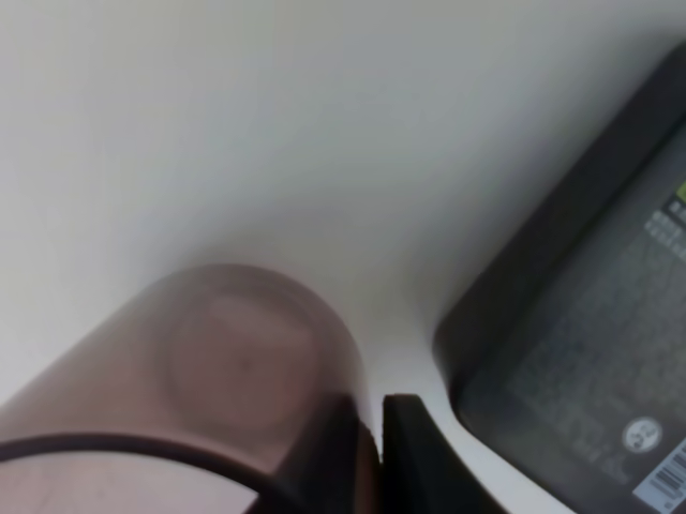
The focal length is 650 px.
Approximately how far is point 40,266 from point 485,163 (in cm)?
11.1

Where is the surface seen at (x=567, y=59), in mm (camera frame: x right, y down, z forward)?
(50, -46, 151)

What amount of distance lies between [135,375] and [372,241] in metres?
0.069

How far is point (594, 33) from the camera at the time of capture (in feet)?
0.491

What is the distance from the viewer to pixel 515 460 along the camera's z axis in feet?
0.449

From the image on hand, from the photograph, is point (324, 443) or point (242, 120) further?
point (242, 120)

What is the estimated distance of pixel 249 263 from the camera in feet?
0.532

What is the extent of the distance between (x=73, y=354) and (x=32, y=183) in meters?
0.044

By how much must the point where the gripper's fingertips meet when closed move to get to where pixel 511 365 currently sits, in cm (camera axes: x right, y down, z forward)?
(2.9, -0.9, 0.6)

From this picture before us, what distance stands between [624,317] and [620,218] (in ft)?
0.063

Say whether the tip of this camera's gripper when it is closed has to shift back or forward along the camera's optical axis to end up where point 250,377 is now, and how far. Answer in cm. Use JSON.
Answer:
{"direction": "forward", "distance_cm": 4.4}

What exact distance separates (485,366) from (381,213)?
4.7cm

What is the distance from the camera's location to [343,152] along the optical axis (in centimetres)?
15.5

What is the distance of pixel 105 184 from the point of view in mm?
157

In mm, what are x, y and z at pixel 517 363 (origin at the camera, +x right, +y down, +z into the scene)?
(34, 21, 130)

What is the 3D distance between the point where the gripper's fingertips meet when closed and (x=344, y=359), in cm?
4.3

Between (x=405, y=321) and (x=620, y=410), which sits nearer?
(x=620, y=410)

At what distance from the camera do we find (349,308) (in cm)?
16.4

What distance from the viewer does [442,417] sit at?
0.170 meters

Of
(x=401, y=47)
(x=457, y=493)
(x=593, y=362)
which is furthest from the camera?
(x=401, y=47)

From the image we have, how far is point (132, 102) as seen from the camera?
0.503ft

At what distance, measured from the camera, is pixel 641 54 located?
150 mm

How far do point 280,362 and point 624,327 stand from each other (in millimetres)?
82

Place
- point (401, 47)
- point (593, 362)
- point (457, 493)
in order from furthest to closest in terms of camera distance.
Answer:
point (401, 47) > point (593, 362) > point (457, 493)

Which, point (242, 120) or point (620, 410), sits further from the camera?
point (242, 120)

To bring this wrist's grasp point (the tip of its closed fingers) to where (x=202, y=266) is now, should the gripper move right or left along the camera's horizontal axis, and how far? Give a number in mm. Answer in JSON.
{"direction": "left", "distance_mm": 40}

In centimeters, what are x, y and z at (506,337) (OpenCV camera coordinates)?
(3.2, 1.6, 13.0)
